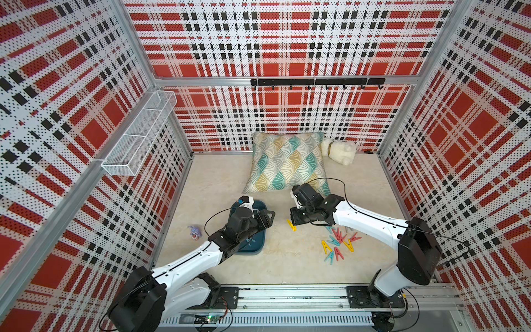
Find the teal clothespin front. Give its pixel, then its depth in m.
(331, 255), 0.832 m
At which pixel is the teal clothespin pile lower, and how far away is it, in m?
(332, 241), 0.881 m
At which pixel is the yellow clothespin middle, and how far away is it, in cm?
(325, 247), 85.8 cm
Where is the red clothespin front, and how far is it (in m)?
(338, 253), 0.842 m
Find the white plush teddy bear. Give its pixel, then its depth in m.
(339, 153), 1.130 m
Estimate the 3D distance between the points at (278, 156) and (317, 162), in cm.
19.6
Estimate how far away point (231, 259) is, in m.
0.839
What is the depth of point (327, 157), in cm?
119.7
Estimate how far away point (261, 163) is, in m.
0.998
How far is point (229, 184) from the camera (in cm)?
108.9
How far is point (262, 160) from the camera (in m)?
1.010
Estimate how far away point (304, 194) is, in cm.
65.3
